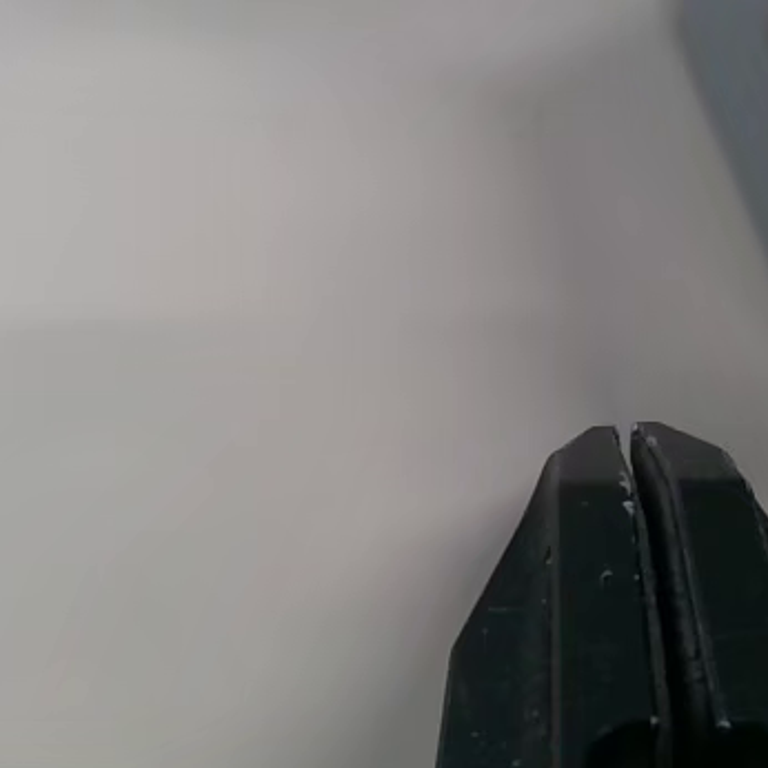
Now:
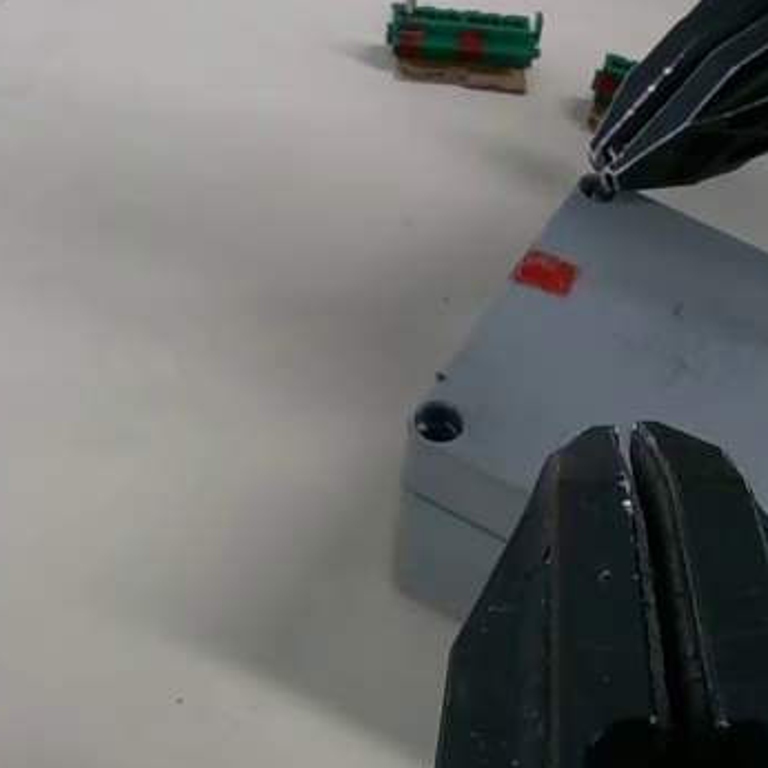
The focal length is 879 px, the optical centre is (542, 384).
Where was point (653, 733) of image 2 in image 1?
on the gripper
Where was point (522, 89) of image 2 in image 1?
out of view
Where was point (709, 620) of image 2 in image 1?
on the gripper
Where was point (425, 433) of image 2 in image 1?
moved
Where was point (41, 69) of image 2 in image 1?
out of view
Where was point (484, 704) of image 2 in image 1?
on the gripper
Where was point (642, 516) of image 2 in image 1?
on the gripper
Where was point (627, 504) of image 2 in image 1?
on the gripper
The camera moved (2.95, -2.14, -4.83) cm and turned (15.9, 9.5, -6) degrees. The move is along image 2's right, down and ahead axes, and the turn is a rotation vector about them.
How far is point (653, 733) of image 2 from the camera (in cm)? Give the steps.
In image 1: it moves with the camera, so can't triangulate
Depth ≈ 5.8 cm
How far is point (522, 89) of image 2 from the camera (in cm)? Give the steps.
In image 1: out of view, so can't triangulate
Depth ≈ 28.7 cm
